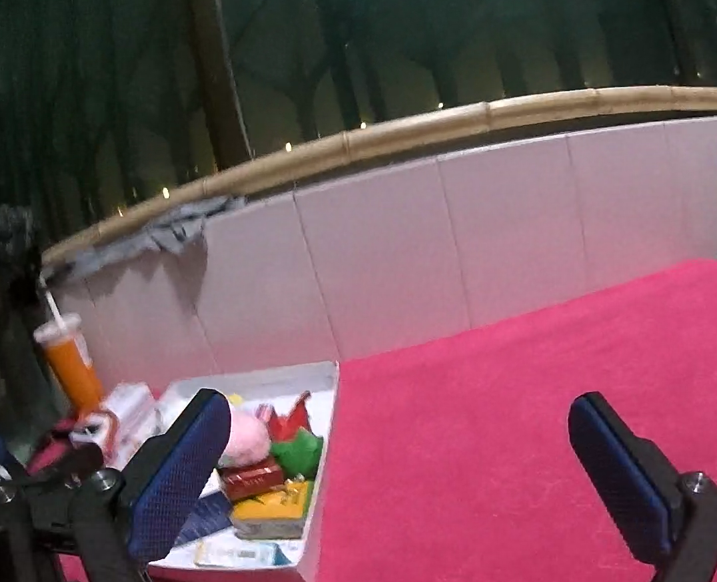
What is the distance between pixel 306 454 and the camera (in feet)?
1.167

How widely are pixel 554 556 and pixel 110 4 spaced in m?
1.127

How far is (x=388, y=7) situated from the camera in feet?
2.083

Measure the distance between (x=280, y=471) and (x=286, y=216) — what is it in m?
0.334

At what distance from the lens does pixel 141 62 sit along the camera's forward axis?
66.7 cm

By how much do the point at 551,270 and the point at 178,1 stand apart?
0.862 metres

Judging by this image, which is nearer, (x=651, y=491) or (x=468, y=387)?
(x=651, y=491)

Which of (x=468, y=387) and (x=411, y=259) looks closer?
(x=468, y=387)

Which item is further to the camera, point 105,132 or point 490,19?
point 105,132

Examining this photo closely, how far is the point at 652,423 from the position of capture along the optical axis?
290 millimetres

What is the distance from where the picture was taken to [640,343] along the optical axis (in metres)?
0.402

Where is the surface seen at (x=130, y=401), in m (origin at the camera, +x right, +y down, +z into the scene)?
(-0.343, 0.167, 0.530)

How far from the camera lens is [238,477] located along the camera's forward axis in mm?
322

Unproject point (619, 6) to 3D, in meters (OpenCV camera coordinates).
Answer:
(0.514, -0.576, 0.552)

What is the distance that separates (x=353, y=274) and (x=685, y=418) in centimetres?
44.2

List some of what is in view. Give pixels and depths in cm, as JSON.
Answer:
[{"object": "tray", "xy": [328, 453], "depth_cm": 37.2}]

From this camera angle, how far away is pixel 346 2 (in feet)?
2.079

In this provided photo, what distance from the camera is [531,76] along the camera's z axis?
672mm
